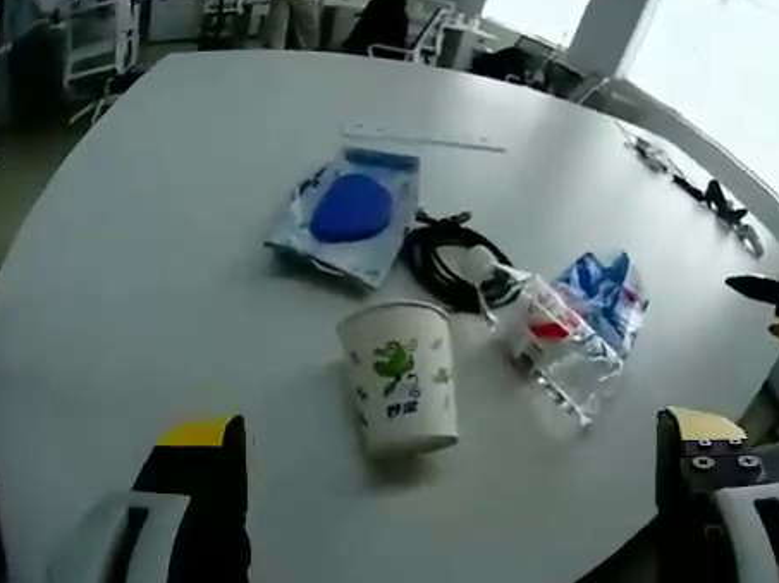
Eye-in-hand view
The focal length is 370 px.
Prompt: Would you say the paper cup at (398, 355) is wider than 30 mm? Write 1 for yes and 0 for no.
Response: 1

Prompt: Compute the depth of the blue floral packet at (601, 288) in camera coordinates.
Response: 38.0 cm

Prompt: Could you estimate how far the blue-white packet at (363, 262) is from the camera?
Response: 31.5 cm

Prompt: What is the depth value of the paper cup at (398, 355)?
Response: 19.6 cm

